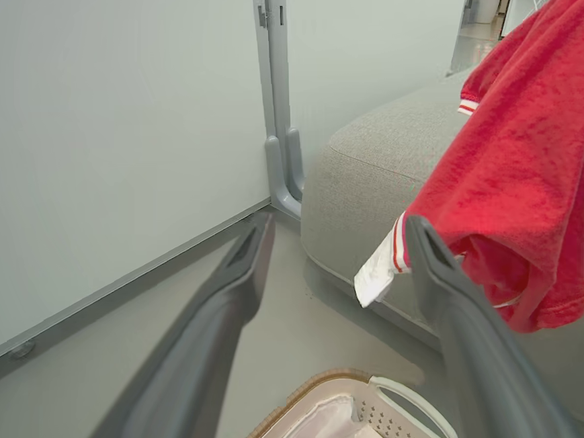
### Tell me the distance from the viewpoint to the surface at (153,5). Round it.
0.46 m

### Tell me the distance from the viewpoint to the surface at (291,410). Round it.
0.35 m

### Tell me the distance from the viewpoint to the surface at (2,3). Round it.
0.36 m

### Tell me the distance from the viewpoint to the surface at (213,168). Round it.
0.65 m

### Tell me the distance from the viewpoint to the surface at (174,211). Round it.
0.63 m

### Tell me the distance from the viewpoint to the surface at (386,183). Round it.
0.43 m

